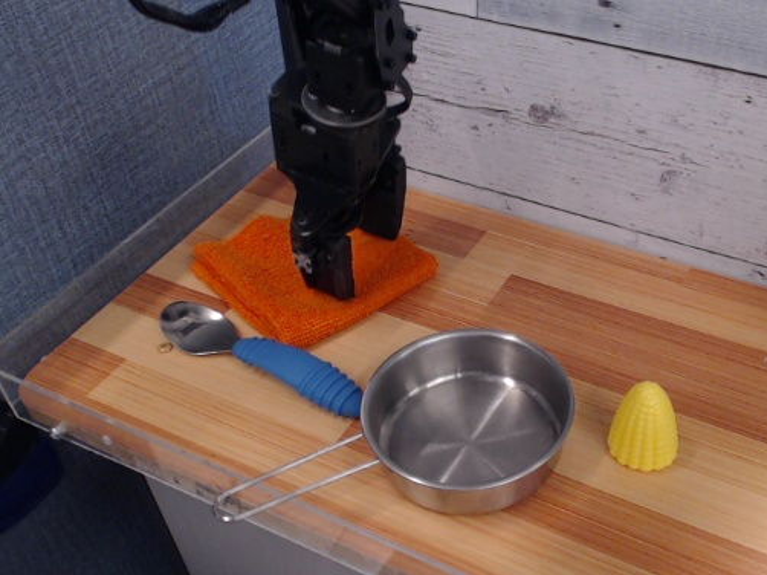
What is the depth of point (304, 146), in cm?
46.5
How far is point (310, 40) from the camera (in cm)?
41.9
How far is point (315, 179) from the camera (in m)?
0.478
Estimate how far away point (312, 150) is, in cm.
46.5
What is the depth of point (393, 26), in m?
0.418
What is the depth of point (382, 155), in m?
0.496
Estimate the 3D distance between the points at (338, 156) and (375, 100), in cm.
3.4
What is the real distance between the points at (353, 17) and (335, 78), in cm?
4.6
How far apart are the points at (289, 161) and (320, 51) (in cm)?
7.2
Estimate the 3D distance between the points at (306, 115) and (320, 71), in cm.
2.7
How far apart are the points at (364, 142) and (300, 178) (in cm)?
4.0
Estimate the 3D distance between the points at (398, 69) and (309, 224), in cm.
8.6
